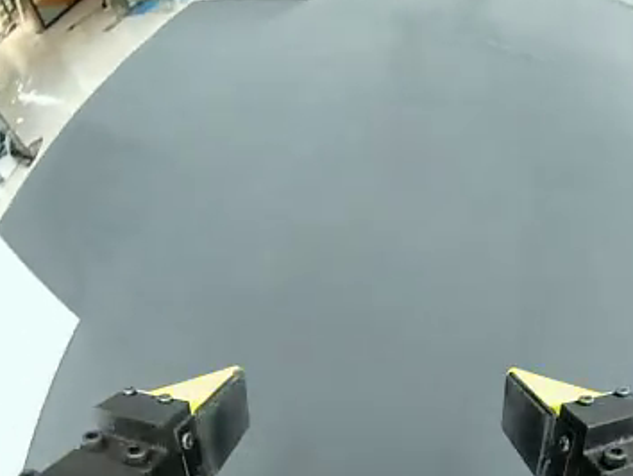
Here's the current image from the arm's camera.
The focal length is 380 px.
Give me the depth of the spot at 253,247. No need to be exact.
Maybe 0.33 m.
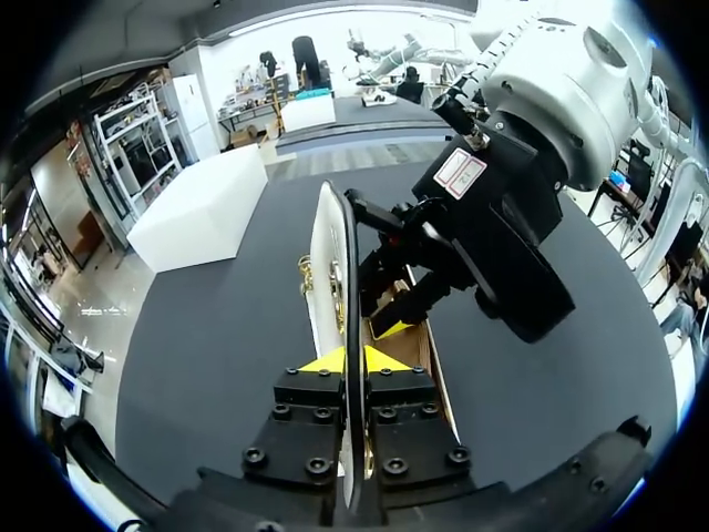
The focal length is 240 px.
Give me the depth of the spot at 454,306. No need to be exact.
Maybe 0.35 m.
